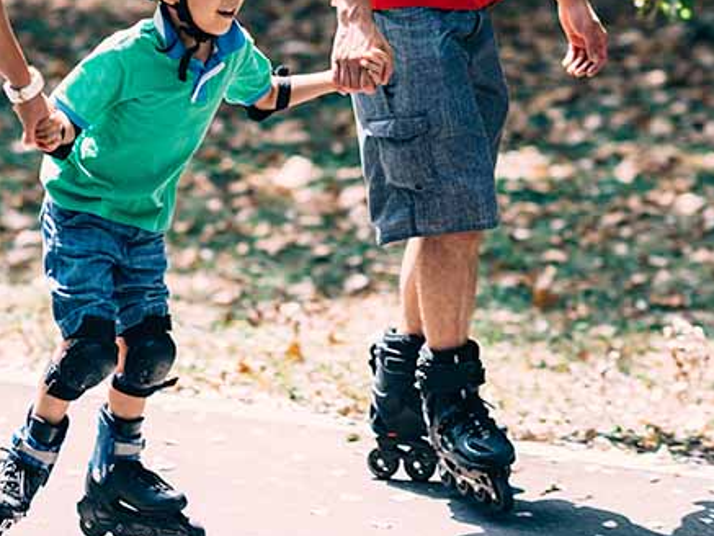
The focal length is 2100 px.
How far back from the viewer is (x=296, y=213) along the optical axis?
941cm

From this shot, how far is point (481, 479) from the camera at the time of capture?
5.56 m

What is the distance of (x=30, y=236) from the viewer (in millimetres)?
8965

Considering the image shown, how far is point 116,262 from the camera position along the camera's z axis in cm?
505

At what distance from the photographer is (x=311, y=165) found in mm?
10096

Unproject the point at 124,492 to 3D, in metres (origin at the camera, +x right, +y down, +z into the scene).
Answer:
(-0.58, 0.56, 5.26)

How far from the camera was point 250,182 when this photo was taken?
389 inches

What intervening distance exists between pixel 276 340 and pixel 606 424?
1.46m

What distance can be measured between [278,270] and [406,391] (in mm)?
2891

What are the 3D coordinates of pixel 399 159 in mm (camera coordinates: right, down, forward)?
(110, -280, 5415)

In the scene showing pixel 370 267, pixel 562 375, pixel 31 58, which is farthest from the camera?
pixel 31 58

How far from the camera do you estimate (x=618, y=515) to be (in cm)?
567

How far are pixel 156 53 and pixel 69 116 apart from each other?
0.26m

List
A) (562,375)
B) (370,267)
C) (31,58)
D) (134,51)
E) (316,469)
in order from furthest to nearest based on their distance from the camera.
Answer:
(31,58)
(370,267)
(562,375)
(316,469)
(134,51)

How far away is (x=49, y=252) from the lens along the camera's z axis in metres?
5.07

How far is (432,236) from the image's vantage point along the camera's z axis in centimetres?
551

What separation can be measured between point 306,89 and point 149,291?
64cm

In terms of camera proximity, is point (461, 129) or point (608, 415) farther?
point (608, 415)

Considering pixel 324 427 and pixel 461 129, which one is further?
pixel 324 427

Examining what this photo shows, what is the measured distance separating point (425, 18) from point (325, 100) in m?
5.94

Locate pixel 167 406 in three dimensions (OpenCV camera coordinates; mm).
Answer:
(-590, 430, 6548)

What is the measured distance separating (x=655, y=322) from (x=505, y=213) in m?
1.55
